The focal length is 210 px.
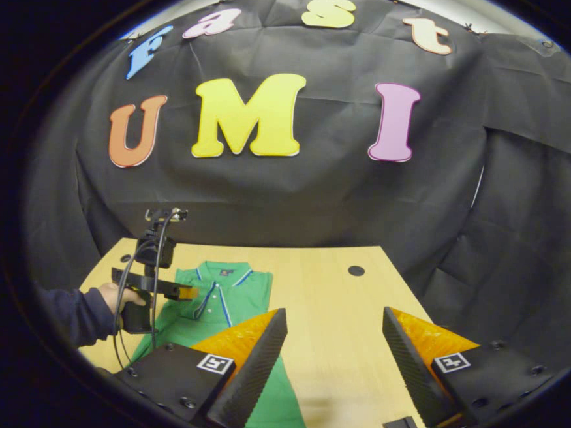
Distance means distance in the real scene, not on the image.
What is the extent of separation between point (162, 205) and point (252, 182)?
38.3 cm

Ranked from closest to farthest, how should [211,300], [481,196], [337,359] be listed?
[337,359], [211,300], [481,196]

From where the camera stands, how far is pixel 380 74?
517 mm

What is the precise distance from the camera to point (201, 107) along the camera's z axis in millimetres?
601

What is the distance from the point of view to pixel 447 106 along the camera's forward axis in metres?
0.510

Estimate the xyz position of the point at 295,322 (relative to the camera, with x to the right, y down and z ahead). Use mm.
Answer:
(12, 293, 437)

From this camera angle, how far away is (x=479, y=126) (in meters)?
0.503

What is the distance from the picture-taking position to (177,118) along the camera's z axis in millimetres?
609

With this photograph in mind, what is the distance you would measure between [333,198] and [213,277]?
49.3cm

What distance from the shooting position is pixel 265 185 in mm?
691

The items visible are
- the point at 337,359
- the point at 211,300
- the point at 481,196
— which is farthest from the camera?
the point at 481,196

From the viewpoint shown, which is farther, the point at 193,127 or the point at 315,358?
the point at 193,127

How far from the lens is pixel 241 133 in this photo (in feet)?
2.078

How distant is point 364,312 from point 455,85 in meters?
0.999

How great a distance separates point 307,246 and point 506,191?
2.803 ft

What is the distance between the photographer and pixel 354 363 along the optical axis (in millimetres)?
305

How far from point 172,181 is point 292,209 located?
46.6 cm

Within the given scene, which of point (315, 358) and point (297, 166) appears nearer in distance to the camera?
point (315, 358)

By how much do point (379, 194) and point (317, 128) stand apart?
1.102ft

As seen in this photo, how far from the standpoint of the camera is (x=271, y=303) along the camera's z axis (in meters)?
0.502

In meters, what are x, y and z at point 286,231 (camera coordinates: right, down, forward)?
(0.001, 0.074, 0.760)

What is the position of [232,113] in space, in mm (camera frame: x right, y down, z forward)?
(-195, -373, 610)

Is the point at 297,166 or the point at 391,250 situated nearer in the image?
the point at 297,166
